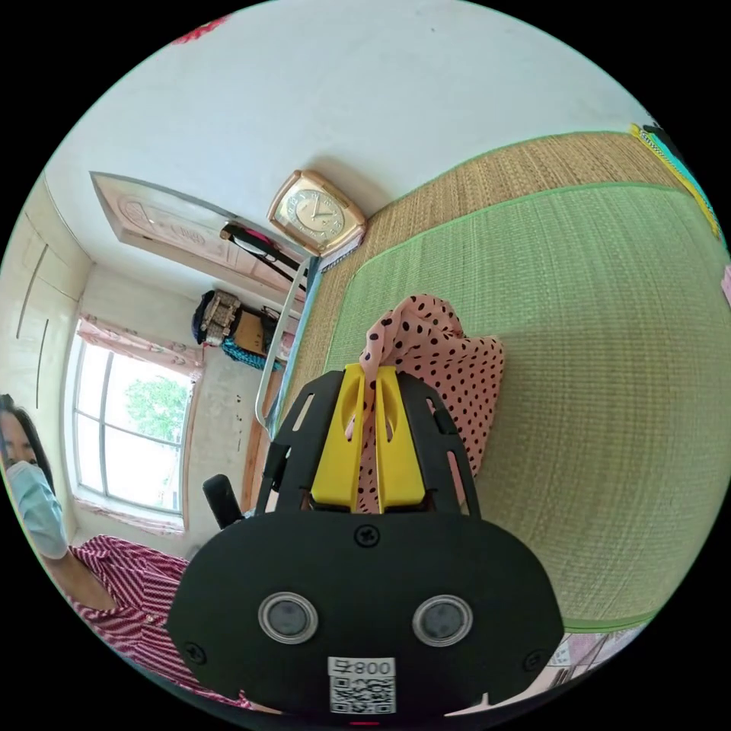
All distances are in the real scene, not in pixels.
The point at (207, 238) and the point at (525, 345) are one hundred eighty-six centimetres apart.
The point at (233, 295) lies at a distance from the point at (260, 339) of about fifty-nine centimetres.
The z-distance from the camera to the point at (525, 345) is twenty-eight centimetres.
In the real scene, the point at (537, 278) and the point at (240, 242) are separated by one hundred thirty-six centimetres, point to point.
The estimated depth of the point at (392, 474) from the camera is seven centimetres.
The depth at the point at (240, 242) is ninety-seven centimetres.
